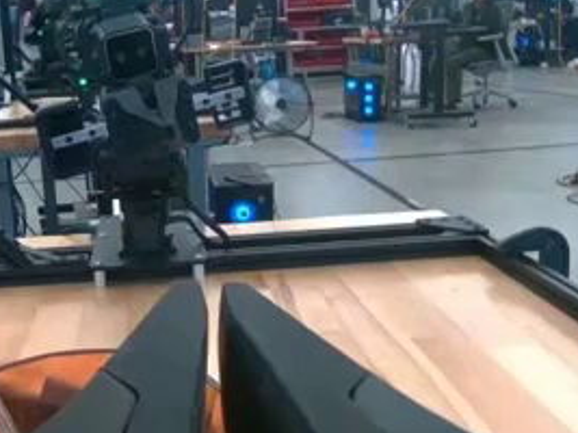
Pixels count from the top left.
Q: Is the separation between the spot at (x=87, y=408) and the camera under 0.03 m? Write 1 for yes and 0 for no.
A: 0
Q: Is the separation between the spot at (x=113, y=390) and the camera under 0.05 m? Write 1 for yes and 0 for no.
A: 0
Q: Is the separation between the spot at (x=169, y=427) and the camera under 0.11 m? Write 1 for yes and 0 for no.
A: 1
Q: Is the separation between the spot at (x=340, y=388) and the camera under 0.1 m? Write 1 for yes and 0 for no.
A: 1
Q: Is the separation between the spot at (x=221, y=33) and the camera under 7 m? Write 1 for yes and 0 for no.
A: 1
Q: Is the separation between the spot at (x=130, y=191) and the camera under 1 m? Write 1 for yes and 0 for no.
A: 1
